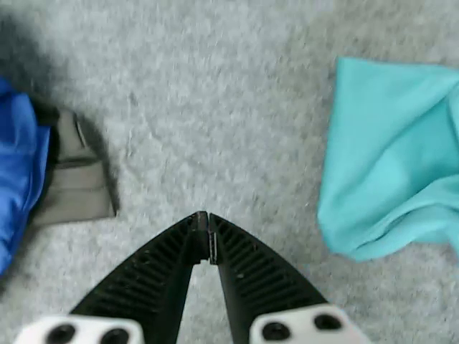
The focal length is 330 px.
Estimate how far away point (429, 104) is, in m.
0.218
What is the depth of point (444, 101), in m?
0.223
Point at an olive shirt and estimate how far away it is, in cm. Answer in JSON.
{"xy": [72, 190], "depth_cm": 22.3}
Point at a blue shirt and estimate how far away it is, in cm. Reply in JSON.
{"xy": [14, 179], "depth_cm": 19.4}
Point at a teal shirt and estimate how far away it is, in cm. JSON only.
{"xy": [395, 165], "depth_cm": 22.8}
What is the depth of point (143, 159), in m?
0.231
